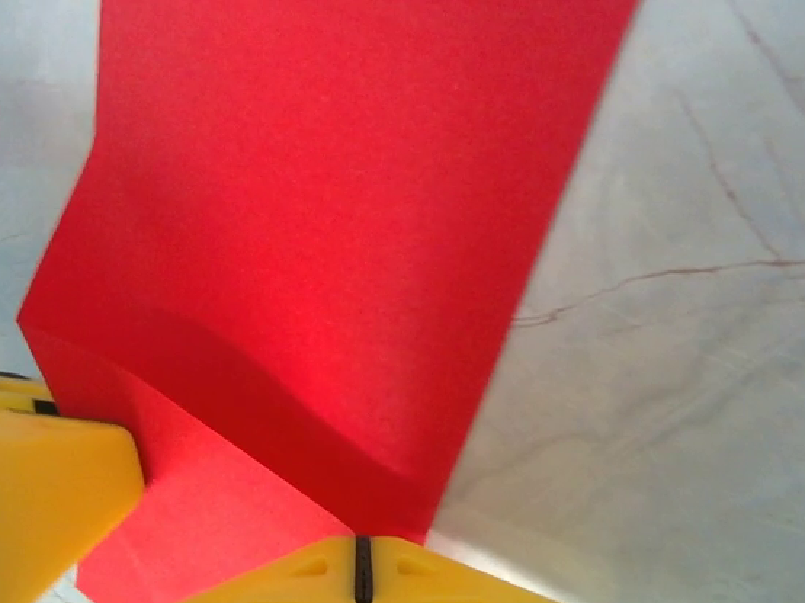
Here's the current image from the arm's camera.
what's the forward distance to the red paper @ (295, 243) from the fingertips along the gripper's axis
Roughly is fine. 3 cm
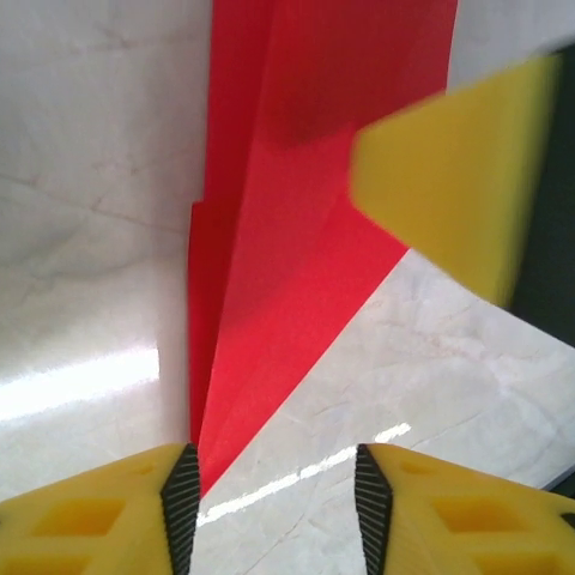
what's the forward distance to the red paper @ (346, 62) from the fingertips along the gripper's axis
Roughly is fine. 9 cm
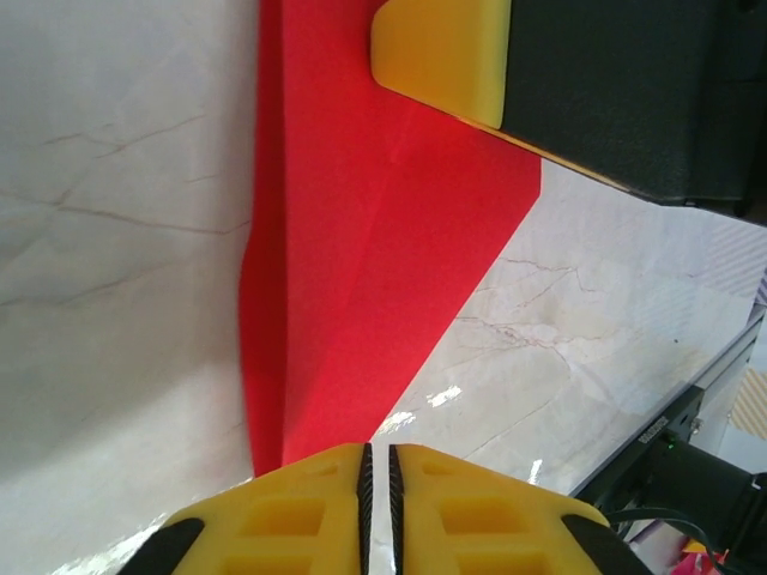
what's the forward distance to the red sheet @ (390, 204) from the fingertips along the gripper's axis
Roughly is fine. 5 cm
